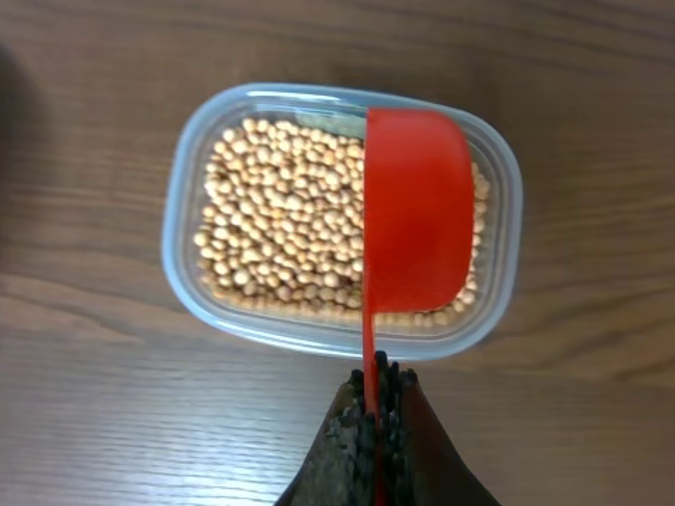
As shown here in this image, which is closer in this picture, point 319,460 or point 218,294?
point 319,460

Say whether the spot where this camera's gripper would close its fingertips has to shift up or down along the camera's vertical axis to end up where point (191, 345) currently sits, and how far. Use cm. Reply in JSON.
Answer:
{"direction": "down", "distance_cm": 2.1}

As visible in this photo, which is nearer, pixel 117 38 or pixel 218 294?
pixel 218 294

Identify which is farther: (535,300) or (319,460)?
(535,300)

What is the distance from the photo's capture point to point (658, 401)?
0.868 feet

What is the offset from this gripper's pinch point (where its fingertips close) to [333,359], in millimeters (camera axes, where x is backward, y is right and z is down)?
(-181, -7, 29)

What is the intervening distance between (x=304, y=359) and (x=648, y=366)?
0.210 metres

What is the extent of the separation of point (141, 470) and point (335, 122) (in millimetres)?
232

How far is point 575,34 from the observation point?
27.6 centimetres

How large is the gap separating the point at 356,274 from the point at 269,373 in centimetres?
9.2

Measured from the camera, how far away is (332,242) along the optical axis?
0.229m

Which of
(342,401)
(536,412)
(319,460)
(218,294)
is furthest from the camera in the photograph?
(536,412)

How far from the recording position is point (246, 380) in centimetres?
27.7

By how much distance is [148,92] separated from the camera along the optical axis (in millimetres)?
285

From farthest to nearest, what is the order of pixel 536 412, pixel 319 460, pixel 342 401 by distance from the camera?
pixel 536 412, pixel 342 401, pixel 319 460

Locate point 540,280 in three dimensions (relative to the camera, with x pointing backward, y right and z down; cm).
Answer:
(-27.1, 12.4, 1.7)

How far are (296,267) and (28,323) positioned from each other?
17.7 cm

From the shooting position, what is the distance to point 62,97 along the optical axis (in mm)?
288

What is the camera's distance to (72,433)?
28.1 centimetres

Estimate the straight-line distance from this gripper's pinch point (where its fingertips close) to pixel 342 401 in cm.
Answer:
1.0

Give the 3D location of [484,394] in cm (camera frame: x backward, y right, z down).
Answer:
(-27.0, 8.9, 8.5)

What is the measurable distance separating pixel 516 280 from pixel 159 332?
21.8 centimetres

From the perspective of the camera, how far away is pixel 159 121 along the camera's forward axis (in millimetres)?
284

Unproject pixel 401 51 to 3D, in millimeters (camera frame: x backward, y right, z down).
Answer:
(-279, 40, -125)

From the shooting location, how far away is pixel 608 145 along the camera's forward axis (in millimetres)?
272

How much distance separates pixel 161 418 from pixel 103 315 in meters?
0.071

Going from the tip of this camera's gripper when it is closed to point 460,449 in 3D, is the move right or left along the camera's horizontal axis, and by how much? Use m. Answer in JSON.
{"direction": "right", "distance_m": 0.068}
